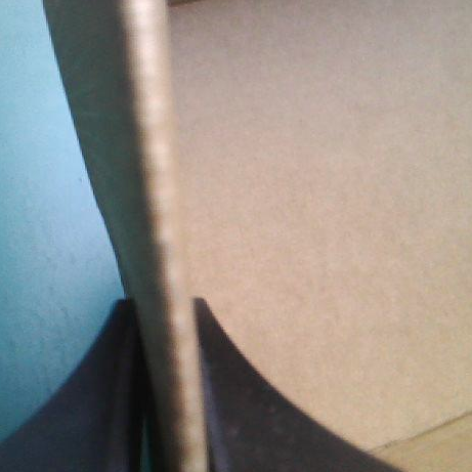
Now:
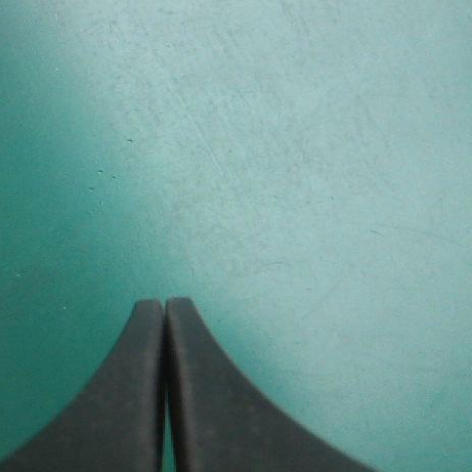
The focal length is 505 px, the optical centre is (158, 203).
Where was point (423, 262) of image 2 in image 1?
out of view
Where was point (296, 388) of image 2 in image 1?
out of view
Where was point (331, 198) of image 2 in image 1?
out of view
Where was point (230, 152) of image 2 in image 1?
out of view
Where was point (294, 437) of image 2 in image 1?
on the gripper
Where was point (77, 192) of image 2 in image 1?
out of view
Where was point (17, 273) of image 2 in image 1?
out of view
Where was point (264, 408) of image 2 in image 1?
on the gripper
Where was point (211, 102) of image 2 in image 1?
out of view
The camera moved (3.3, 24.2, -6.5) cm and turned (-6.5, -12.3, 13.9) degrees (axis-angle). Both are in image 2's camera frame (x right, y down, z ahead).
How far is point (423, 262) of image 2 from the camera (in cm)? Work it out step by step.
Same point in image 1: out of view, so can't triangulate
Depth: about 29.4 cm
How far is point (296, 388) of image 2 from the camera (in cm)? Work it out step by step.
Same point in image 1: out of view, so can't triangulate
Depth: about 28.7 cm
